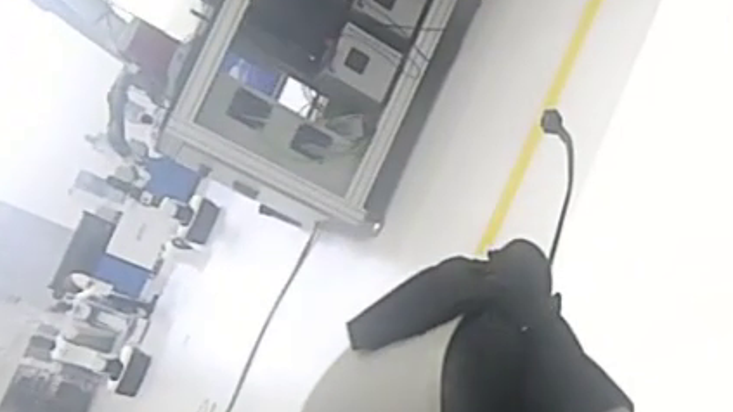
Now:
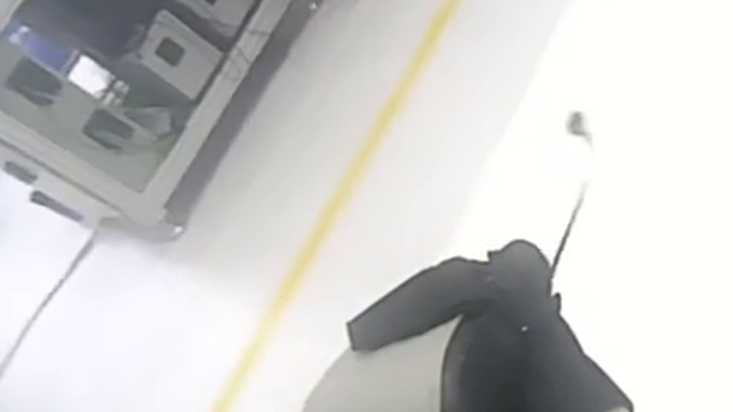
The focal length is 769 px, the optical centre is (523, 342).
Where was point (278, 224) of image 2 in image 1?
[462, 212]
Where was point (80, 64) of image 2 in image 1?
[287, 86]
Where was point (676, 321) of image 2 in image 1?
out of view
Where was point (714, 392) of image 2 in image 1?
out of view
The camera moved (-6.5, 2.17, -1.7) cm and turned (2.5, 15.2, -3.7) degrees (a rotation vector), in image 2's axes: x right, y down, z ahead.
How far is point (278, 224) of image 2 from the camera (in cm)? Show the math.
In image 1: (462, 212)
Lens distortion: small
Corrected for the turn = (462, 212) rotated by (-2.5, -15.2, 3.7) degrees = (257, 229)
Parallax in x = 257 - 278 = -21 px
Pixels from centre = 257 - 523 = -266 px
Depth = (focal length * move right - pixels from centre * move ahead) / parallax = (769 * (-6.5) - (-266) * (-1.7)) / (-21) = (-4998.5 - 452.2) / (-21) = -5450.7 / (-21) = 259.6 cm
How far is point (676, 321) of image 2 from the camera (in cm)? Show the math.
In image 1: out of view, so can't triangulate
Estimated depth ~ 39.2 cm
